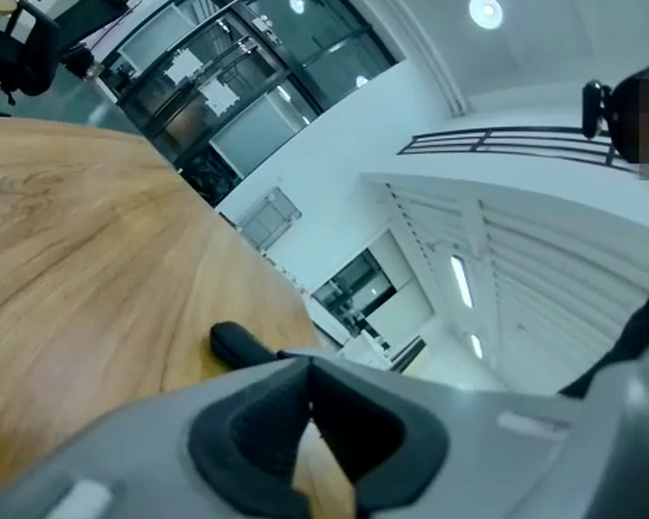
Prompt: Quick one: depth of point 134,86? [metres] Roughly is fine. Digits only.
Response: 1.9

Prompt: I'd like the distance from the camera to point 367,222. [metres] Roughly is fine. Digits only.
Response: 3.6

Prompt: Could you estimate how far point 412,291 is from the camera? [metres] Roughly is fine. Digits only.
Response: 4.8

Prompt: Tell me which of point 223,340 and point 336,206 is more distant from the lens.
Response: point 336,206

Prompt: At what distance from the camera does point 311,251 appear? [metres] Roughly is fine. Digits only.
Response: 3.5

Prompt: Please report the distance between the lens and point 222,178. [metres] Roughly is fine. Digits only.
Response: 2.7

Prompt: Measure point 134,86 to point 222,178, straight line. [metres] Roughly is fine. Digits only.
Response: 2.1

